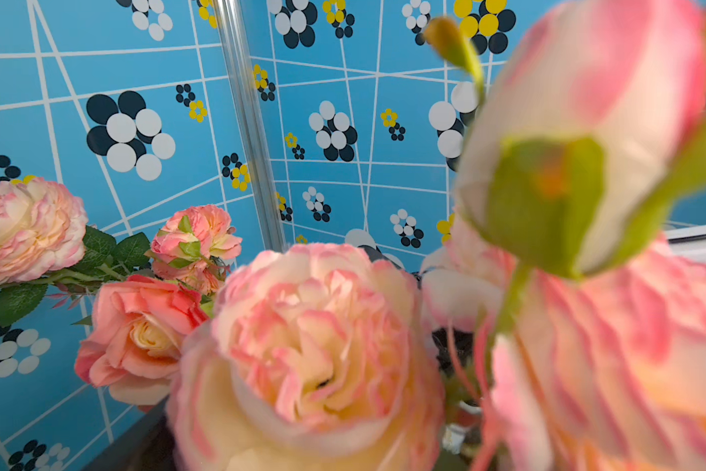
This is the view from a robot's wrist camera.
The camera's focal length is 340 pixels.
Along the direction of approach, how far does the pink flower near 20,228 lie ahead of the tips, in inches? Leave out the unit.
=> 5.6
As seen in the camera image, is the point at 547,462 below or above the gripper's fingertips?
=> Below
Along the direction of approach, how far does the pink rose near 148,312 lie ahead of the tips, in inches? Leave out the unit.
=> 3.2
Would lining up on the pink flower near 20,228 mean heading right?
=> No
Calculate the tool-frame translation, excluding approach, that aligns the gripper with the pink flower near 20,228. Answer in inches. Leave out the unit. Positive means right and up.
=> (-9.7, -1.5)
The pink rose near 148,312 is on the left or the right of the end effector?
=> left
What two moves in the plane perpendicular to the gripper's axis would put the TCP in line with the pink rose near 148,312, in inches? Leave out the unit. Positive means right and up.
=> (-4.9, -2.0)
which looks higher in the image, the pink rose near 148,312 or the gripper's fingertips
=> The pink rose near 148,312
